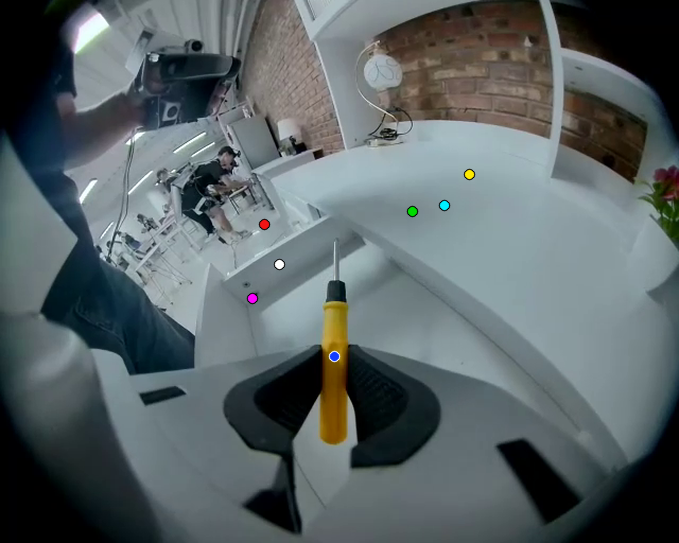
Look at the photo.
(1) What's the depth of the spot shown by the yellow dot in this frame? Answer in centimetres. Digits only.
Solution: 20.8
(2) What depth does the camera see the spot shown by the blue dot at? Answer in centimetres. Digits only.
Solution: 10.5
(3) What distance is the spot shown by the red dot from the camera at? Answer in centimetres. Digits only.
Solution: 225.4
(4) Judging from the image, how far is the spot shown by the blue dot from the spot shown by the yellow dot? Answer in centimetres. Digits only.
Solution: 34.0
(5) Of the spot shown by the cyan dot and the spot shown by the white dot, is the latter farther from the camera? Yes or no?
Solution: yes
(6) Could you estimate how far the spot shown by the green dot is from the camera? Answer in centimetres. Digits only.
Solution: 17.2
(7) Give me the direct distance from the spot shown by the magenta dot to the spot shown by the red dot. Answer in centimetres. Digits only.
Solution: 228.6
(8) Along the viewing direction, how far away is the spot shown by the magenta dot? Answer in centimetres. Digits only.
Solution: 31.7
